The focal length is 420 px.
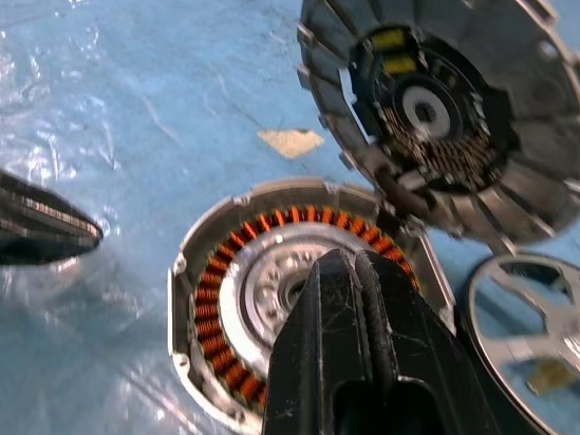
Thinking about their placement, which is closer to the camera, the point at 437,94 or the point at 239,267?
the point at 437,94

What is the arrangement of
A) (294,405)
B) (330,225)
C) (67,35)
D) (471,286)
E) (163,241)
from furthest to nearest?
(67,35)
(163,241)
(330,225)
(471,286)
(294,405)

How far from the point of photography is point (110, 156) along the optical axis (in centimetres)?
22.2

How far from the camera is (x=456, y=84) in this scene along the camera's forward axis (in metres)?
0.102

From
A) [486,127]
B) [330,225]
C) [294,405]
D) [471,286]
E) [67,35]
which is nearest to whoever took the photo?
[294,405]

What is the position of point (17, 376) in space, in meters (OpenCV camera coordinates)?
(-0.101, 0.059, 0.156)

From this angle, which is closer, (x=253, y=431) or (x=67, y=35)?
(x=253, y=431)

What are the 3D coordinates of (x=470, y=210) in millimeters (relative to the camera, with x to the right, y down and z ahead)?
(55, -2, 125)

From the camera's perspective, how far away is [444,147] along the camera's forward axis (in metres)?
0.121

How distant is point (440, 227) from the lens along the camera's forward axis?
0.463ft

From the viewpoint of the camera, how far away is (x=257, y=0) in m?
0.321

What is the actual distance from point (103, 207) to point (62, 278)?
0.127 feet

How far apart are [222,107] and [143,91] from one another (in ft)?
0.171

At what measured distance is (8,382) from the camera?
0.154 meters

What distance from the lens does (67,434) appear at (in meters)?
0.143

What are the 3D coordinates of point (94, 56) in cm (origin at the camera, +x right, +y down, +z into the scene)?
(-12.9, -10.7, 27.9)

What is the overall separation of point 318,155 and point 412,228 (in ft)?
0.268

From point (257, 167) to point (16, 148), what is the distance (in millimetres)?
131

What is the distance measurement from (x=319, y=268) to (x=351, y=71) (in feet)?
0.237

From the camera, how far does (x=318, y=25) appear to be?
12.1 centimetres

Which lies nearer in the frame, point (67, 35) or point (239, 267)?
point (239, 267)

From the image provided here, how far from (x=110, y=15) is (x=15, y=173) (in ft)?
0.530

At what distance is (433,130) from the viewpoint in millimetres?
120
